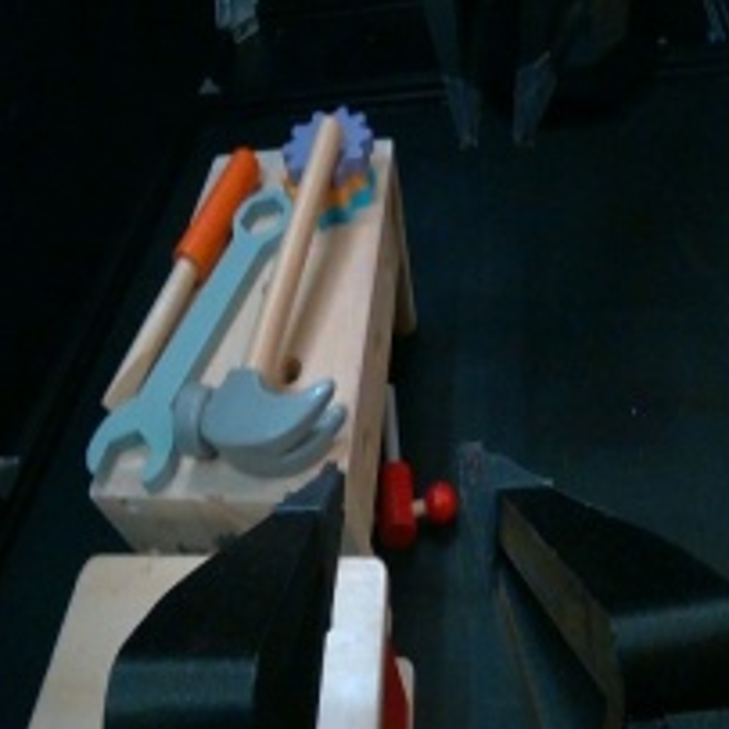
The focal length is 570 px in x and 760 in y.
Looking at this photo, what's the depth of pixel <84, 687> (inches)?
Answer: 8.1 inches.
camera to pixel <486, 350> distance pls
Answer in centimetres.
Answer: 37.1 centimetres.
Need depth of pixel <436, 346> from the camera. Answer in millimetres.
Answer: 381 millimetres.
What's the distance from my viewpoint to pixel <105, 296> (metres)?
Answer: 0.462 metres.
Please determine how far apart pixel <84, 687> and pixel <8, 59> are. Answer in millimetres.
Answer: 348 millimetres.
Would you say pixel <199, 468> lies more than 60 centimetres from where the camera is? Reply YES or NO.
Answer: NO.
